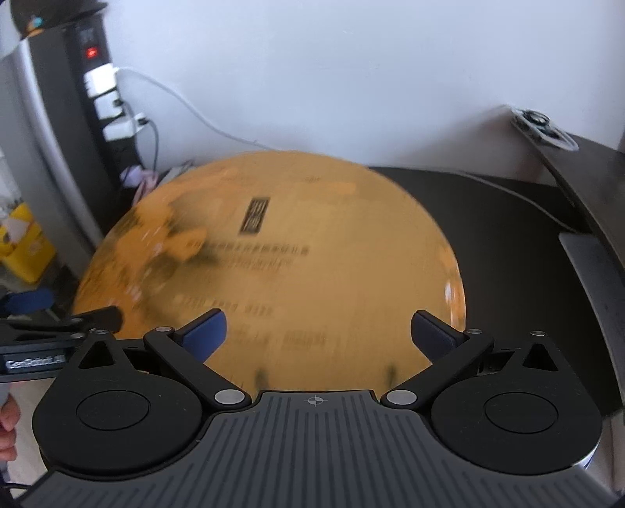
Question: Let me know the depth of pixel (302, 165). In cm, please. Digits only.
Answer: 32.4

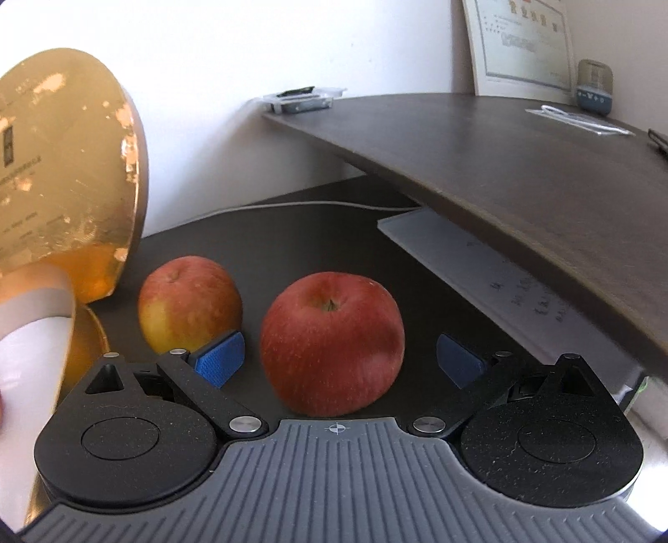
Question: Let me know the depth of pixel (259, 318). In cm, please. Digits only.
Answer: 25.0

